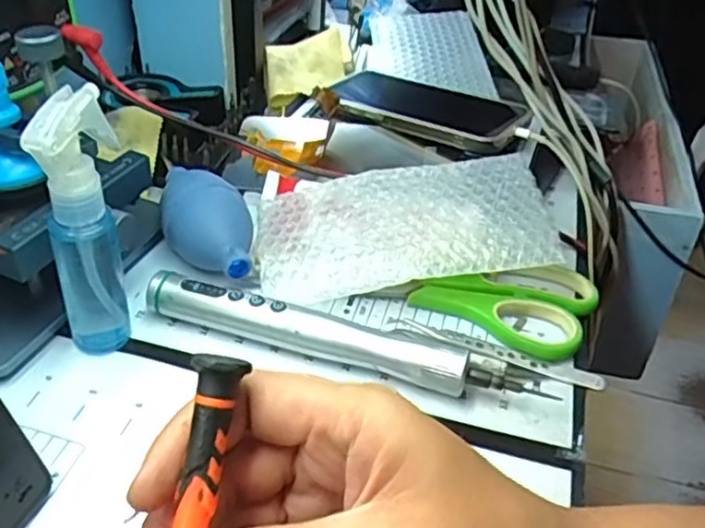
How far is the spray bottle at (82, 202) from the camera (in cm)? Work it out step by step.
Edges: (57, 91), (123, 346)
Physical size parallel to the image plane ~ 12.4 cm
Apparent size = sqrt((123 - 57)**2 + (346 - 91)**2) = 263 px
Focal length ~ 680 px
Depth = focal length * physical size / apparent size = 680 * 12.4 / 263 = 32.1 cm
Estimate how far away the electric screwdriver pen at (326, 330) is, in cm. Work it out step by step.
Edges: (147, 288), (559, 400)
Physical size parallel to the image plane ~ 21.6 cm
Apparent size = sqrt((559 - 147)**2 + (400 - 288)**2) = 427 px
Depth = focal length * physical size / apparent size = 680 * 21.6 / 427 = 34.4 cm
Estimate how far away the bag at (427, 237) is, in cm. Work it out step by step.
Edges: (252, 251), (548, 203)
Physical size parallel to the image plane ~ 17.1 cm
Apparent size = sqrt((548 - 252)**2 + (251 - 203)**2) = 300 px
Depth = focal length * physical size / apparent size = 680 * 17.1 / 300 = 38.8 cm
